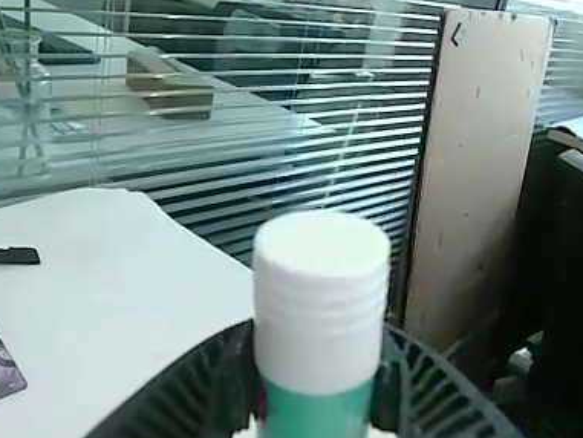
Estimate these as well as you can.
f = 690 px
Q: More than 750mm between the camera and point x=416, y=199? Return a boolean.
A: True
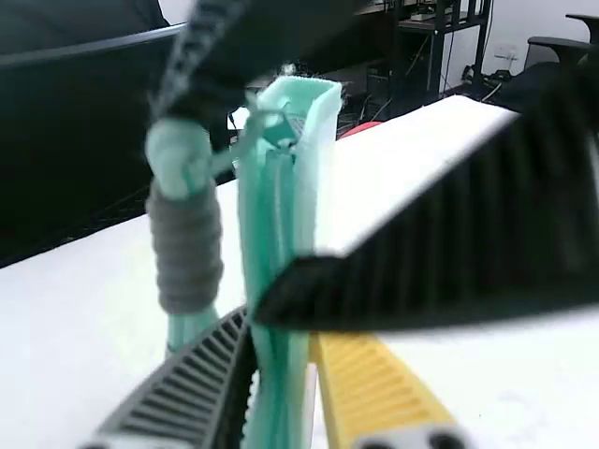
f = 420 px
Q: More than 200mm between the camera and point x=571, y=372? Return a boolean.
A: True
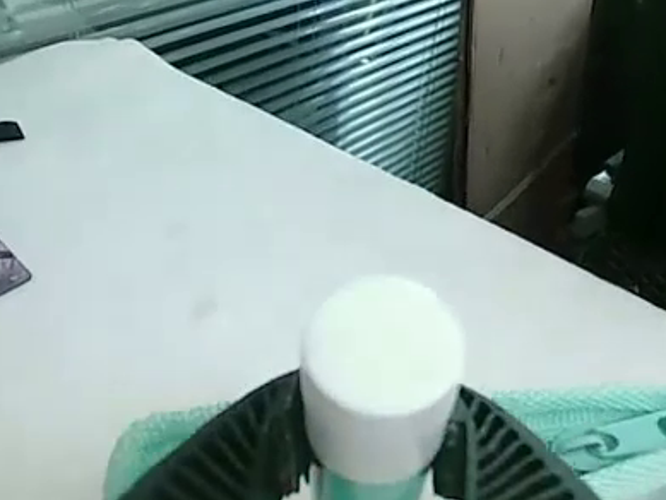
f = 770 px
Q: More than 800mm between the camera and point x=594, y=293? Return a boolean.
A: False
